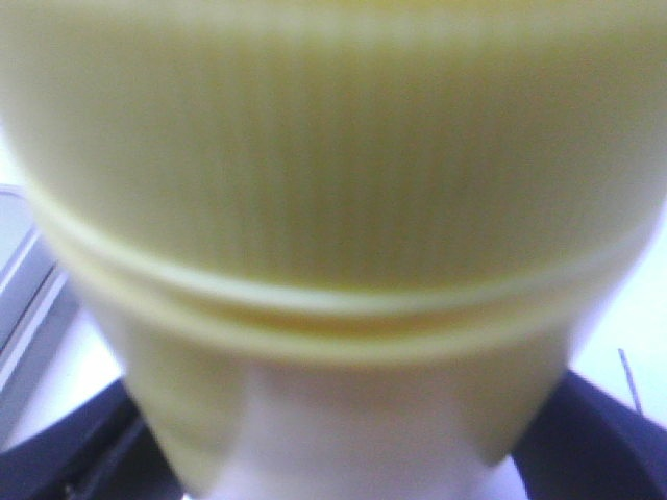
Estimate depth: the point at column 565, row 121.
8.8 centimetres.
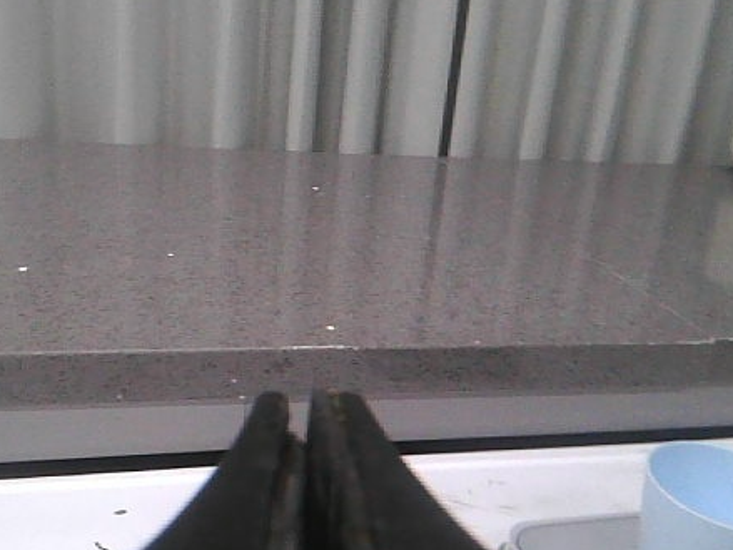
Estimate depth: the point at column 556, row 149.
132.0 centimetres.
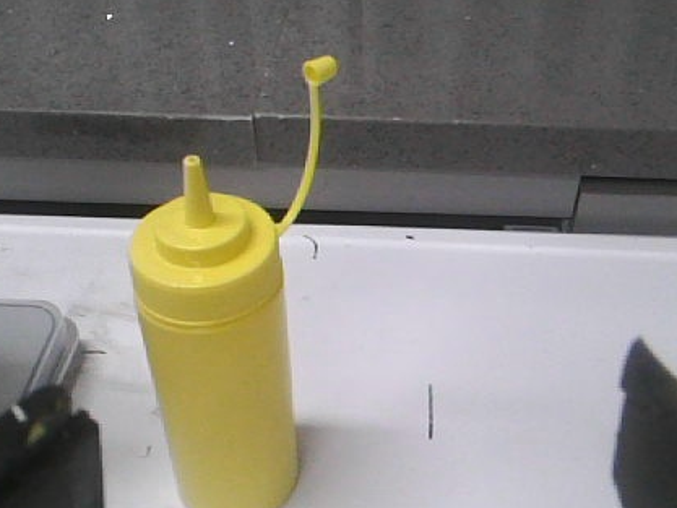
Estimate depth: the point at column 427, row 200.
57.4 centimetres.
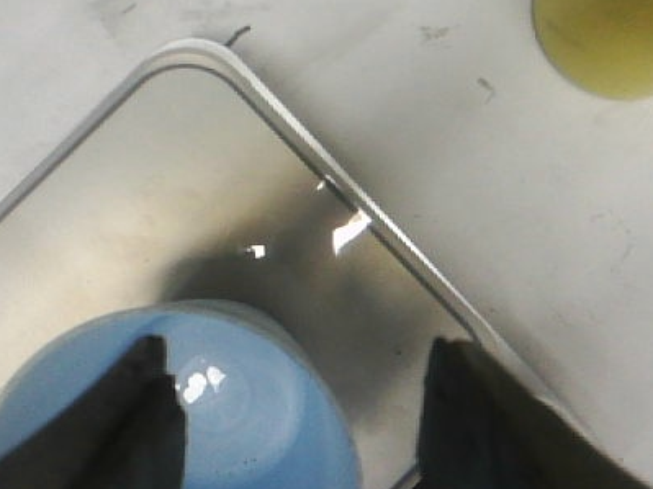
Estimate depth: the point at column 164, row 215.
23.3 centimetres.
